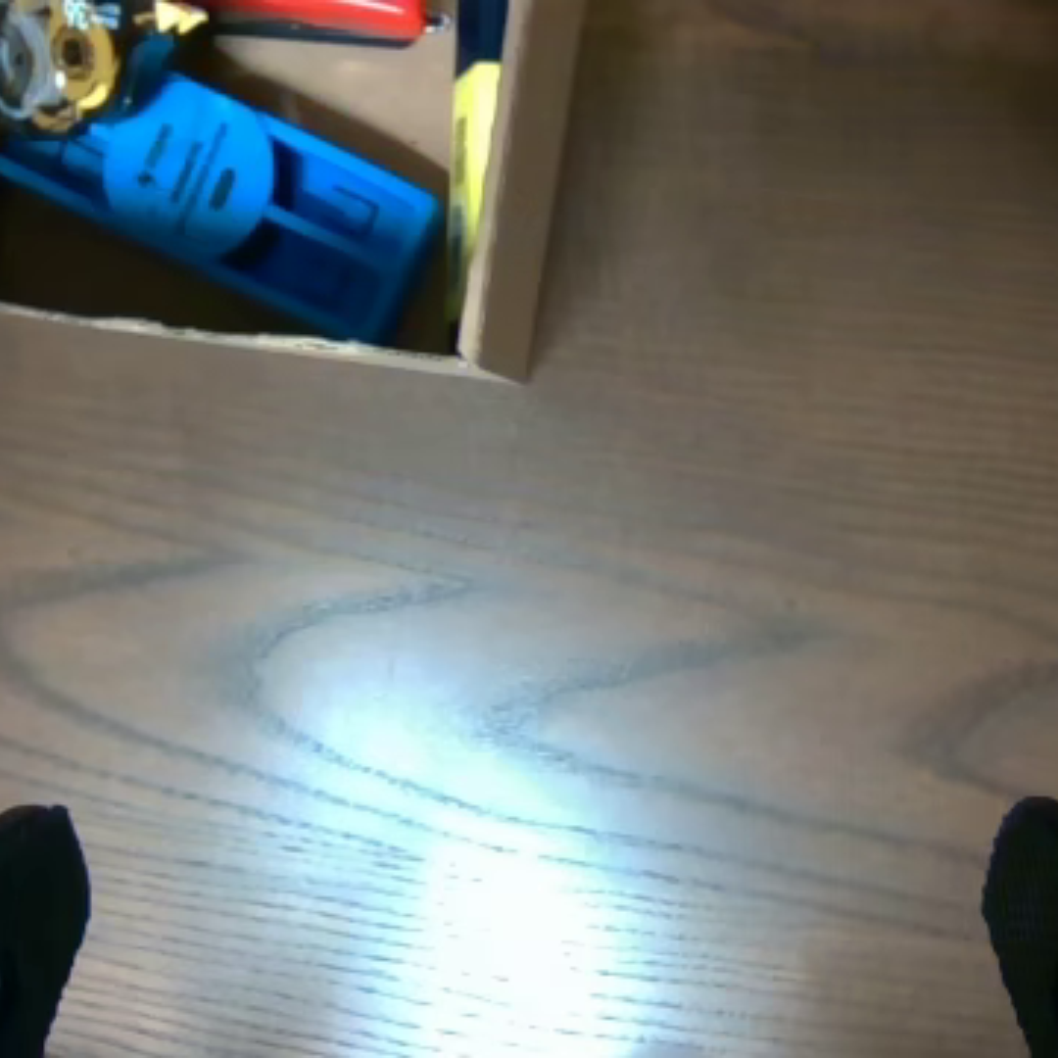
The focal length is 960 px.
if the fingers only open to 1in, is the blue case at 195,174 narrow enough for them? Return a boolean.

false

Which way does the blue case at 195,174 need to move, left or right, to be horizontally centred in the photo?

right

